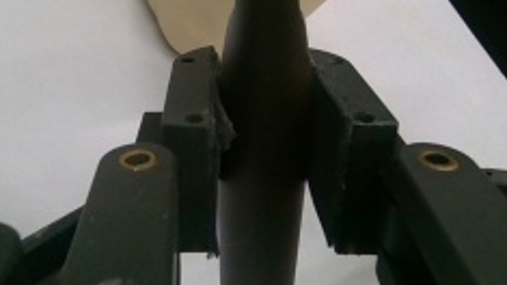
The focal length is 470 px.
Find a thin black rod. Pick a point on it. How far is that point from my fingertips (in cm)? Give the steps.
Where the fingertips would meet: at (251, 90), depth ≈ 11.2 cm
Thin black rod: at (264, 80), depth ≈ 9.0 cm
Ahead = object depth − fingertip depth = 9.0 − 11.2 = -2.2 cm
Right of the fingertips ≈ 0.1 cm
Down from the fingertips ≈ -0.2 cm
Total distance = √(ahead² + right² + down²) = √((-2.2)² + 0.1² + (-0.2)²) = 2.2 cm
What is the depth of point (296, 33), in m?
0.089
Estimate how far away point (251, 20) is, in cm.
8.7
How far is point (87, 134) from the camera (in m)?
0.218
